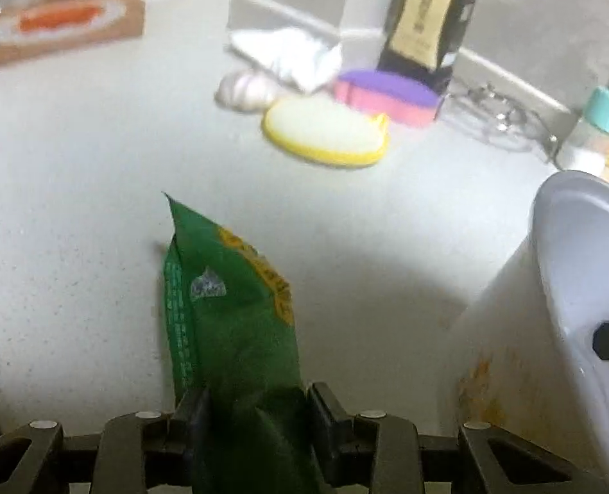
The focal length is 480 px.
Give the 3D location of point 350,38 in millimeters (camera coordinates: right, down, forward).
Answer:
(58, -246, 531)

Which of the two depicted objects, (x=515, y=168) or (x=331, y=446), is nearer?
(x=331, y=446)

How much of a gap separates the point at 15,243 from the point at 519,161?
19.91 inches

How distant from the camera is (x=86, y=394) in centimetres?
19.6

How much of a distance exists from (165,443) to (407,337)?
0.199 meters

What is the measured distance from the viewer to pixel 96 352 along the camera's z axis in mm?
214

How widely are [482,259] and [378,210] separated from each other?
8.8 cm

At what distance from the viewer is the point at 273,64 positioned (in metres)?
0.503

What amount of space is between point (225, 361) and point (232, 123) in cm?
29.1

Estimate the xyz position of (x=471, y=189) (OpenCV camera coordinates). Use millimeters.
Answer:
(156, -54, 427)

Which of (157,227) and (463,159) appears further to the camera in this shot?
(463,159)

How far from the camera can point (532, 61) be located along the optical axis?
56.5cm

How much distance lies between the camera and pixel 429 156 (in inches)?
17.89

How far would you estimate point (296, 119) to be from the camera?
411mm

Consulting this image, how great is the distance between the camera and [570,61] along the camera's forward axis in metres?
0.531

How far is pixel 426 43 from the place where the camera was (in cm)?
53.5

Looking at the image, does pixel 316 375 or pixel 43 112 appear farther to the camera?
pixel 43 112
